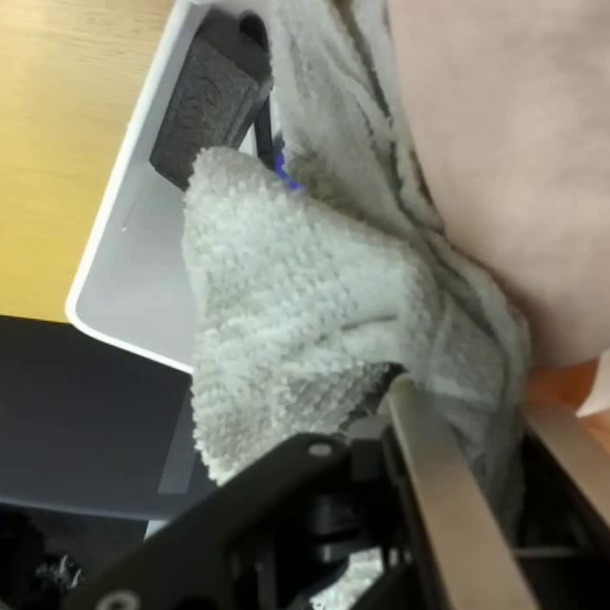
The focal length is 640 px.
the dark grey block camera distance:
41.3 cm
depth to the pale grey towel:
14.3 cm
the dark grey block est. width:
5.3 cm
